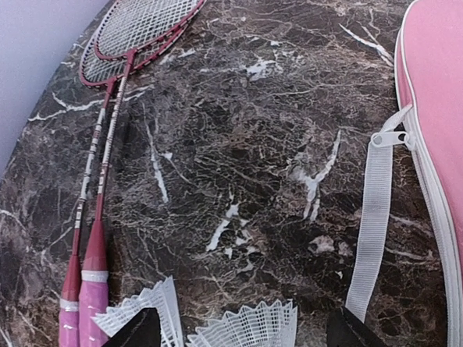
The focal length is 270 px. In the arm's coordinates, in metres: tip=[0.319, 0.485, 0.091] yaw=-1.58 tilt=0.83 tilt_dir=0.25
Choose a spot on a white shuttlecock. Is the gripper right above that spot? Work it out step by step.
White shuttlecock: pixel (248, 338)
Going straight down, the gripper lands at: (272, 307)
Offset right in the picture ≈ -0.012 m
Offset up in the picture ≈ -0.017 m
Picture right, in the arm's axes = (cos(yaw), sin(yaw)) = (cos(-1.58), sin(-1.58)) = (-0.009, -1.000)
Picture up, in the arm's axes = (-sin(yaw), cos(yaw)) = (1.000, -0.009)
Move = offset right * picture right + offset up * picture up = -0.012 * (-0.009, -1.000) + (-0.017) * (1.000, -0.009) = (-0.017, 0.012) m
New position = tip + move = (0.319, 0.485) + (-0.017, 0.012) = (0.302, 0.497) m
Distance to move = sqrt((-0.017)^2 + 0.012^2) = 0.021 m
Lined up (within 0.02 m)? 0.021 >= 0.02, so no
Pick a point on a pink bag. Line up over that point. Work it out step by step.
Pink bag: pixel (461, 156)
Going straight down, the gripper lands at: (272, 307)
Offset right in the picture ≈ 0.133 m
Offset up in the picture ≈ 0.081 m
Picture right, in the arm's axes = (cos(yaw), sin(yaw)) = (cos(-1.58), sin(-1.58)) = (-0.009, -1.000)
Picture up, in the arm's axes = (-sin(yaw), cos(yaw)) = (1.000, -0.009)
Move = offset right * picture right + offset up * picture up = 0.133 * (-0.009, -1.000) + 0.081 * (1.000, -0.009) = (0.080, -0.134) m
New position = tip + move = (0.319, 0.485) + (0.080, -0.134) = (0.399, 0.351) m
Distance to move = sqrt(0.080^2 + (-0.134)^2) = 0.156 m
Lined up already (within 0.02 m)? 0.156 >= 0.02, so no
